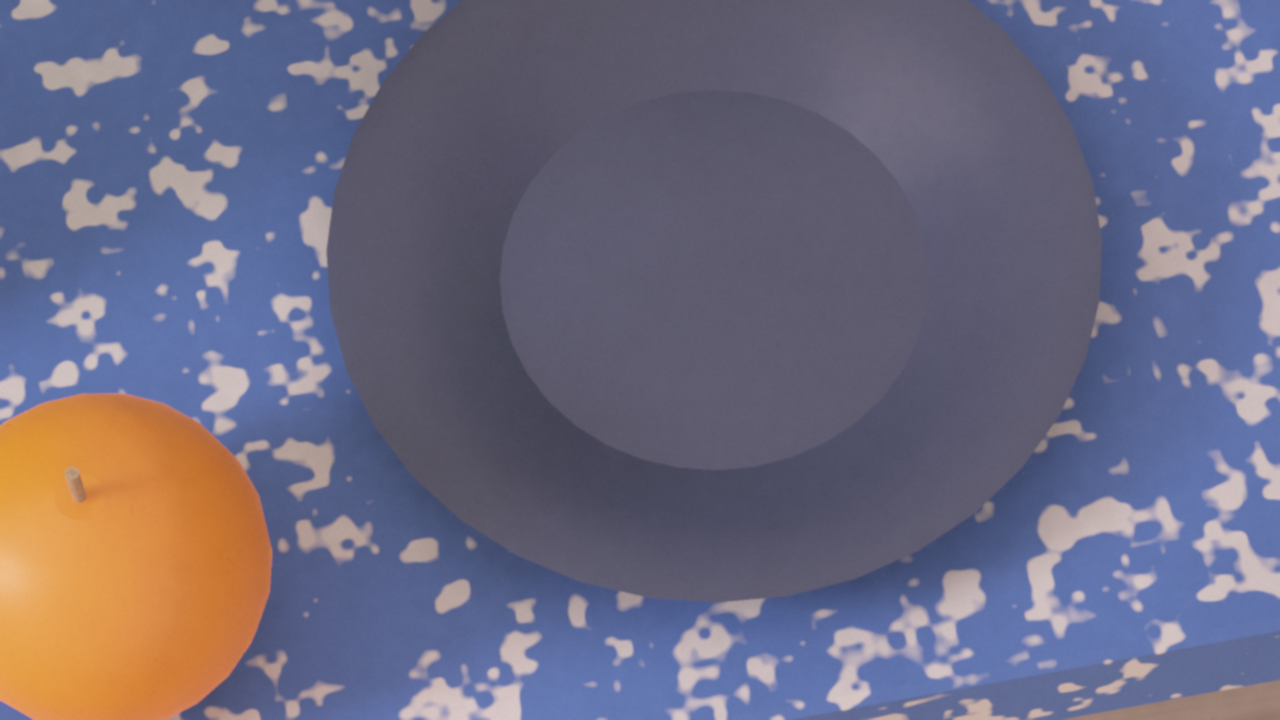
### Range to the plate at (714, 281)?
The camera is 84.6 cm from the plate at (714, 281).

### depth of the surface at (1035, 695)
Somewhere near 82.3 cm.

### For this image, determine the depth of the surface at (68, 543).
Somewhere near 76.5 cm.

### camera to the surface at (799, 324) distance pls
Close to 84.1 cm.

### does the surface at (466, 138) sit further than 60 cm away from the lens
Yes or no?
Yes.

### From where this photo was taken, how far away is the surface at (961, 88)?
Around 85.4 cm.

